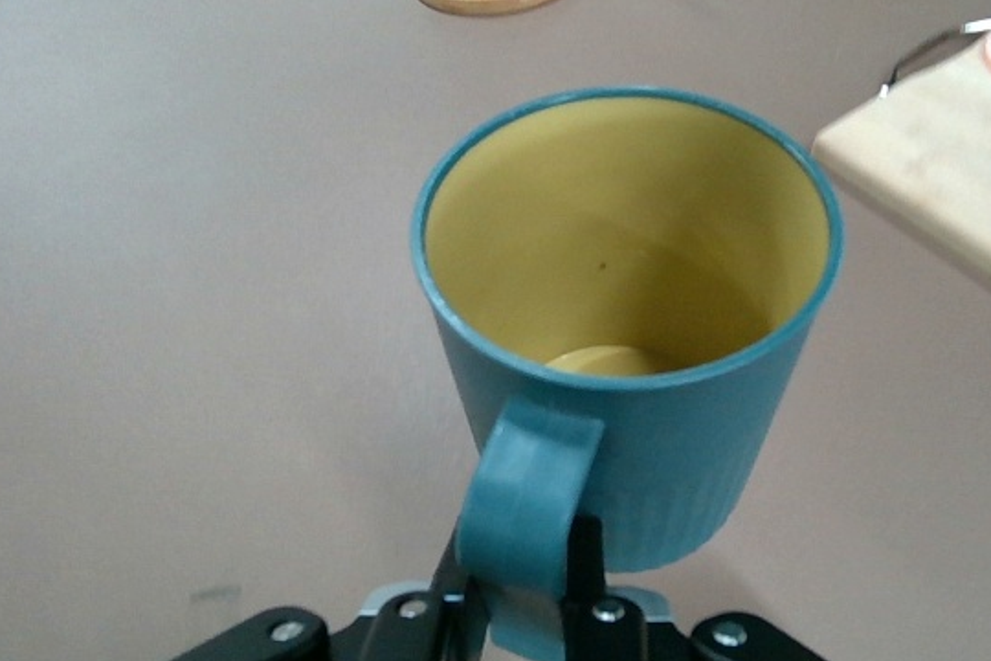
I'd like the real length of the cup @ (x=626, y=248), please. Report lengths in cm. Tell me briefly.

Around 11.2 centimetres long.

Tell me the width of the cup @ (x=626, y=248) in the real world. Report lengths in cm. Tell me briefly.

Approximately 6.9 centimetres.

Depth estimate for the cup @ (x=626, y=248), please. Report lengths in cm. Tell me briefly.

Roughly 18.6 centimetres.

